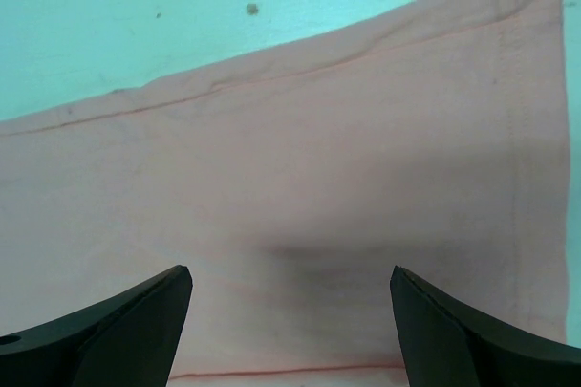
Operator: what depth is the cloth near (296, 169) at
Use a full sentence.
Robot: The camera is separated from the cloth near (296, 169) by 0.205 m.
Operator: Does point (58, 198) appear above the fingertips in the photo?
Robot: Yes.
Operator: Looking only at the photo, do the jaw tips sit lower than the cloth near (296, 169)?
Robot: Yes.
